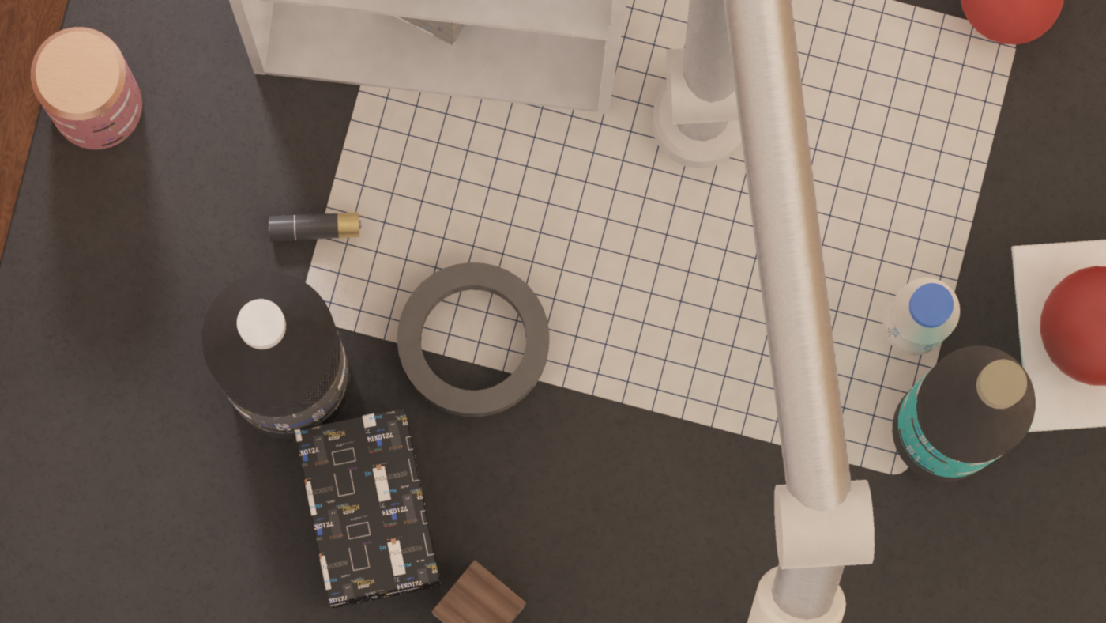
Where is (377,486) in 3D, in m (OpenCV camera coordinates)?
(-0.123, 0.122, 2.465)

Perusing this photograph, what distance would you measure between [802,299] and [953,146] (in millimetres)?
455

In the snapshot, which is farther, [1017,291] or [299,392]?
[1017,291]

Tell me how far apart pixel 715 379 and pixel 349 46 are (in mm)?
359

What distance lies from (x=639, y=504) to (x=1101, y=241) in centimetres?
37.9

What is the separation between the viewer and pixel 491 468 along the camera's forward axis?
2.539 m

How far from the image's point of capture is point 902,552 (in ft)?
8.318

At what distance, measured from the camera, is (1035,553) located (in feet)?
8.323

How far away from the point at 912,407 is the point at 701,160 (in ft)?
0.831

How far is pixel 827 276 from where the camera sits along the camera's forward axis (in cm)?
256.0

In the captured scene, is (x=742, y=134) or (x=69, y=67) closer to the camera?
(x=742, y=134)

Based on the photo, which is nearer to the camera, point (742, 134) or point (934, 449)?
point (742, 134)

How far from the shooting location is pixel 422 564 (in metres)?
2.458

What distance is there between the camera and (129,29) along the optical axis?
2577mm

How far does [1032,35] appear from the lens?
254.0 cm

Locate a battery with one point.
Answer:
(314, 226)

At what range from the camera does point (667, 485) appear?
8.331ft

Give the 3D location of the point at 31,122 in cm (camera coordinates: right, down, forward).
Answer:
(-46.4, -16.8, 314.0)
